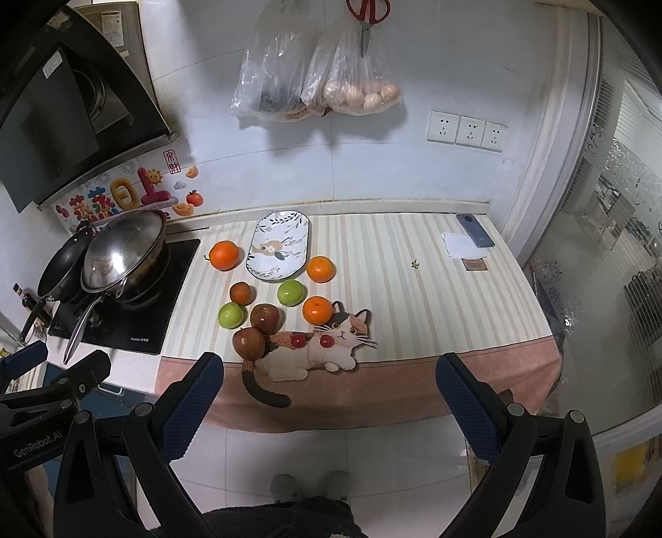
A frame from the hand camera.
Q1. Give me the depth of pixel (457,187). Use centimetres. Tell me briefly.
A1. The z-distance from the camera to pixel (457,187) is 71 centimetres.

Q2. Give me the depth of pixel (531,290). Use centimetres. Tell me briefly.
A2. The z-distance from the camera to pixel (531,290) is 57 centimetres.

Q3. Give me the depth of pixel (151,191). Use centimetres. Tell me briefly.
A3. The z-distance from the camera to pixel (151,191) is 66 centimetres.

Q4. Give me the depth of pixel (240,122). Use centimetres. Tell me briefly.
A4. The z-distance from the camera to pixel (240,122) is 54 centimetres.

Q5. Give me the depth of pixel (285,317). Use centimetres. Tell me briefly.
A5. The z-distance from the camera to pixel (285,317) is 56 centimetres.

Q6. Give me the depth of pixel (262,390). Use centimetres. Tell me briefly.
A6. The z-distance from the camera to pixel (262,390) is 46 centimetres.

